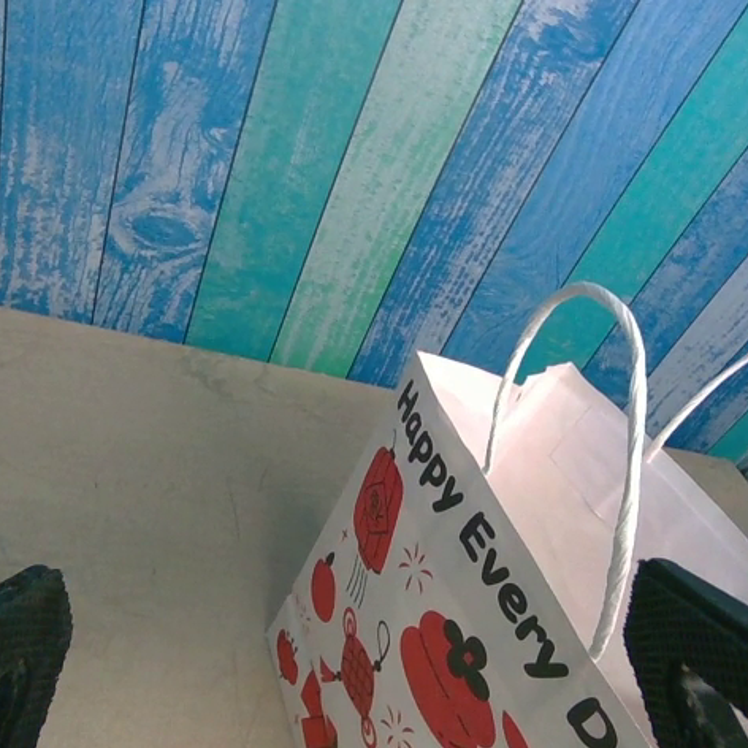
<question>If the thin white loop handle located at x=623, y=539 were slid straight up to the top edge of the photo, would it still be in the left half?</question>
<answer>no</answer>
<question>As the wrist camera sees it, which direction, left or right, takes the gripper away from contact with the thin white loop handle?</question>
<answer>left</answer>
